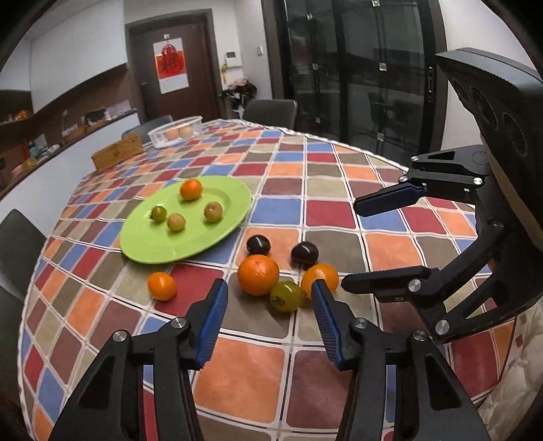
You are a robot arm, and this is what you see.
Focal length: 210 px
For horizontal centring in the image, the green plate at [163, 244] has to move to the right.
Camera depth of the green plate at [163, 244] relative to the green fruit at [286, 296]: farther.
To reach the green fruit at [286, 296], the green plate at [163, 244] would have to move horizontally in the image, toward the right.
